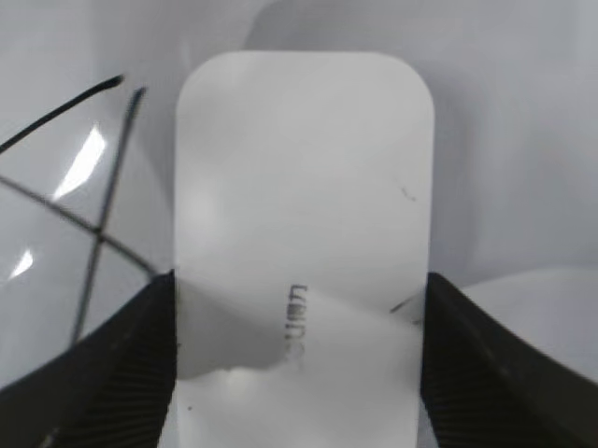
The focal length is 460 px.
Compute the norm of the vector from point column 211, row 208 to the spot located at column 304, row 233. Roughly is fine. 0.02 meters
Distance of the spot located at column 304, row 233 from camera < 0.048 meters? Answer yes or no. no
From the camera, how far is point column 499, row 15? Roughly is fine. 0.12 meters
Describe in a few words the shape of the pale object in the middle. Rectangle with rounded corners
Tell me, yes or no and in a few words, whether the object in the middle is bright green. No, it's white.
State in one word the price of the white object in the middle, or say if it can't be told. Unknown
